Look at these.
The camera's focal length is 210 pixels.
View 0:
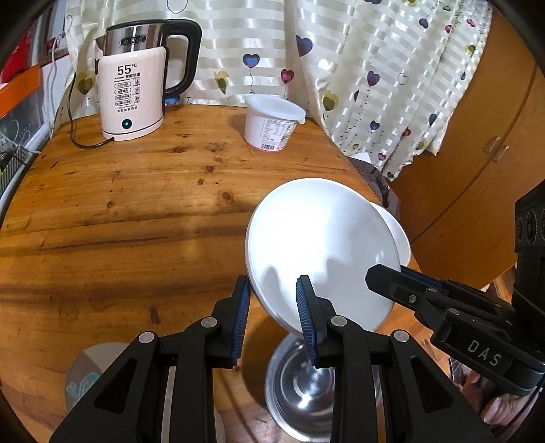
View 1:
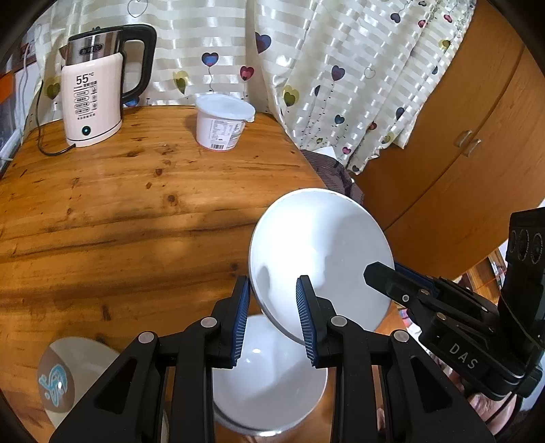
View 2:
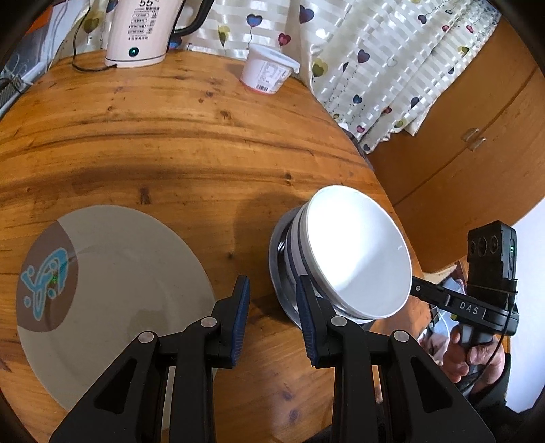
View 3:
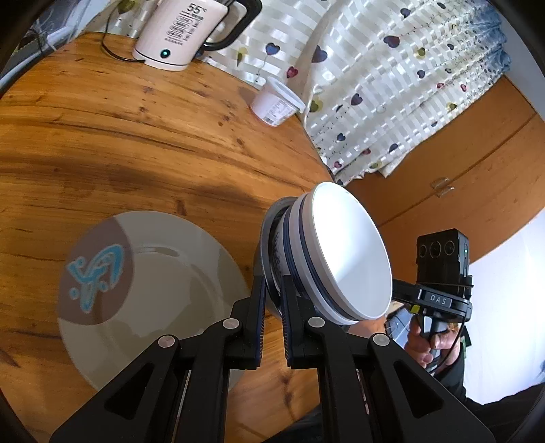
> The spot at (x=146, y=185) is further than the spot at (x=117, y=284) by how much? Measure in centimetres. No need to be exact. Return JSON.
{"result_cm": 7}
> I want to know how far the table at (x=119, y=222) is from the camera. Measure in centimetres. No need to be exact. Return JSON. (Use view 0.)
{"result_cm": 22}
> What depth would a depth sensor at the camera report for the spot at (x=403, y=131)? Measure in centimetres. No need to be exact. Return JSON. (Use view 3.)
{"result_cm": 80}
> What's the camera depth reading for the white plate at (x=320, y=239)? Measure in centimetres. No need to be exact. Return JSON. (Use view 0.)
{"result_cm": 17}
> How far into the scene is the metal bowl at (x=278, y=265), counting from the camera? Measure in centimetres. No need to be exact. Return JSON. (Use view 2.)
{"result_cm": 15}
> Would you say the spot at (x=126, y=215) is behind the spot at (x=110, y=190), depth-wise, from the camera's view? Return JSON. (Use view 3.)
{"result": false}
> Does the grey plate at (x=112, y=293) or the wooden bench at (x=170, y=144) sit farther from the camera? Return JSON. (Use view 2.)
{"result": "wooden bench"}
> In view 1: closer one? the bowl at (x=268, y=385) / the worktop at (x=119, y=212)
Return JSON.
{"result": "bowl"}
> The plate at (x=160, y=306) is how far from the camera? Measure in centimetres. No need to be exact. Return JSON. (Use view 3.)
{"result_cm": 13}
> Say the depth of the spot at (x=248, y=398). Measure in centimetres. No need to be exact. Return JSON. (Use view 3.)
{"result_cm": 15}
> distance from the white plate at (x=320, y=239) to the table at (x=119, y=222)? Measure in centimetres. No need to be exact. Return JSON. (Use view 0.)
{"result_cm": 24}
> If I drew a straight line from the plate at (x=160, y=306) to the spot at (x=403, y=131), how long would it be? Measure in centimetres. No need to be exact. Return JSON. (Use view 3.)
{"result_cm": 113}
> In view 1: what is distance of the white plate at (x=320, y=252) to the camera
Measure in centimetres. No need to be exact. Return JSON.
{"result_cm": 17}
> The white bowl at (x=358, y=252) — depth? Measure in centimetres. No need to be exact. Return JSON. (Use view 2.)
{"result_cm": 17}
